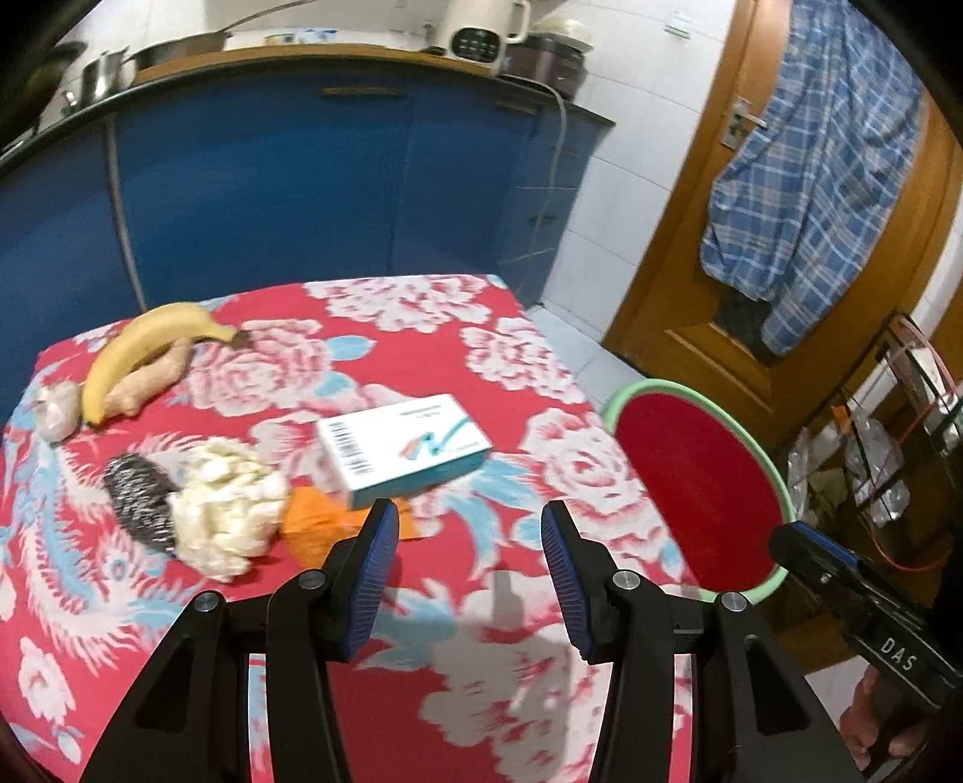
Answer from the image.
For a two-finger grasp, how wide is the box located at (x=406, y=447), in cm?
The real-world width of the box located at (x=406, y=447) is close to 5.2cm.

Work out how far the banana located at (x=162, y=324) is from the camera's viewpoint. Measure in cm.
From the viewpoint of this photo, the banana located at (x=162, y=324) is 21.9cm away.

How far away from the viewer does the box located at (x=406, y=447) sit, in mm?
The estimated depth of the box located at (x=406, y=447) from the camera is 195mm.

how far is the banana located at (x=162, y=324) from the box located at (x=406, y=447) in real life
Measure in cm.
A string stretched from the box located at (x=406, y=447) to the banana located at (x=162, y=324) would measure 23.9cm.

